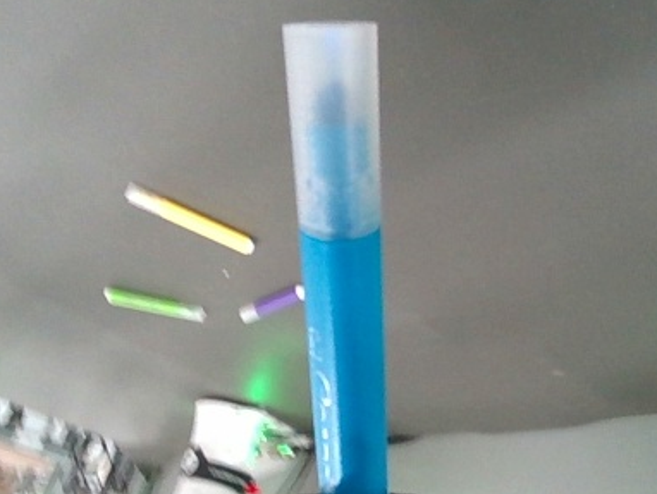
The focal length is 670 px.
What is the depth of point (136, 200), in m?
0.664
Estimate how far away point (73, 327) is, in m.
1.041
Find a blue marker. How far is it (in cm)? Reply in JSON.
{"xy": [332, 69], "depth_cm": 11.1}
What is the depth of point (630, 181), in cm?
51.7
